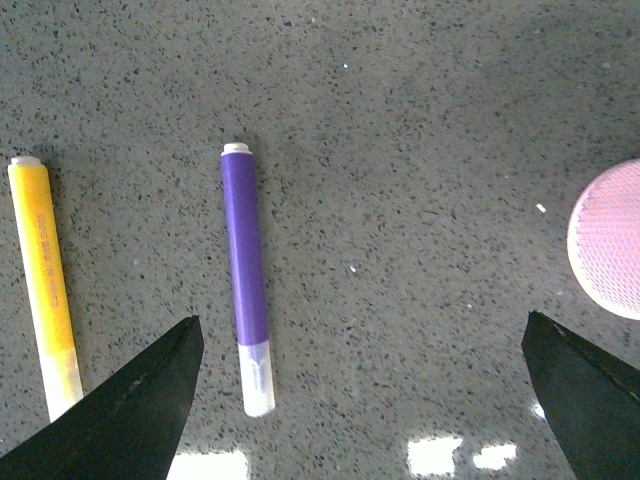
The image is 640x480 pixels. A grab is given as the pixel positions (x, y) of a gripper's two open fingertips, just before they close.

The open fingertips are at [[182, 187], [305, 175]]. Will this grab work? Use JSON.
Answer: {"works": false, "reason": "off_balance"}

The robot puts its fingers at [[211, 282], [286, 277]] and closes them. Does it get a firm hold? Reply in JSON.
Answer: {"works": true}

